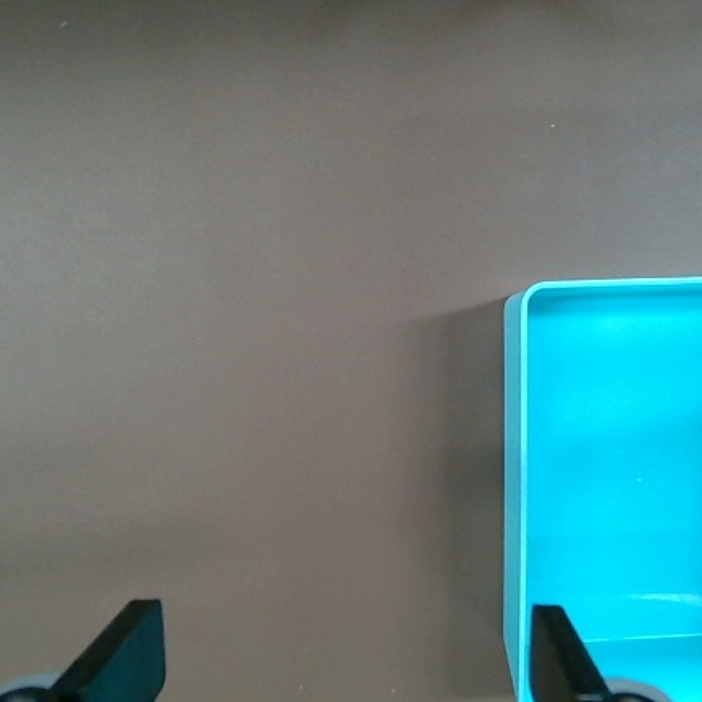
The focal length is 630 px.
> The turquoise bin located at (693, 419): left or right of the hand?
Confirmed: right.
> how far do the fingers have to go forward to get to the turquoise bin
Around 34.1 centimeters forward.
